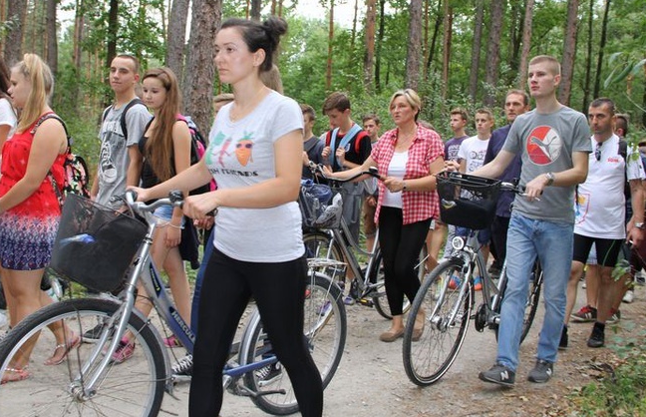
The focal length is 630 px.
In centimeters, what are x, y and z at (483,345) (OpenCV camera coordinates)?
(147, 126, 581)

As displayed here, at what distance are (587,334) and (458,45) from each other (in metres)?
34.7

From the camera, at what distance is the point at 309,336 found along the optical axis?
4.17 meters

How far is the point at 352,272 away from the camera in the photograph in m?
5.99

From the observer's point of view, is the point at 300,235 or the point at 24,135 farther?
the point at 24,135

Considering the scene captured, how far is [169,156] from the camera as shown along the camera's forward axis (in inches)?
178

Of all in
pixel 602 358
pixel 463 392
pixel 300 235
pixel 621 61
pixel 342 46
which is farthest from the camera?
pixel 342 46

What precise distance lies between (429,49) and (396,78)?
9.53ft

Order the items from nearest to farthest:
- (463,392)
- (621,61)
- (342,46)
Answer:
1. (621,61)
2. (463,392)
3. (342,46)

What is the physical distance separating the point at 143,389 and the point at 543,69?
11.5ft

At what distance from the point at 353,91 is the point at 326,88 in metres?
12.1

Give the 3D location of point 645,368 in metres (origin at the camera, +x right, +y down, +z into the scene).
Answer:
(2.43, 1.21, 4.78)

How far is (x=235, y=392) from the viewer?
12.2 feet

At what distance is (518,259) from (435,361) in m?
1.01

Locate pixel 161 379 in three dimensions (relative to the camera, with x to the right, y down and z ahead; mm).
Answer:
(-835, 886, 3244)

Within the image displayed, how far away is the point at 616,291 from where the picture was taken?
626 cm

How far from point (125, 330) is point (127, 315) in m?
0.08

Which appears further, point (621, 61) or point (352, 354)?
point (352, 354)

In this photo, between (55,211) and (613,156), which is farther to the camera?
(613,156)

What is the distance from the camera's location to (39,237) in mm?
4152

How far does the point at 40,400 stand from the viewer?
3330mm

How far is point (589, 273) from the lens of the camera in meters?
6.84

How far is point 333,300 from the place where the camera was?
4132 millimetres
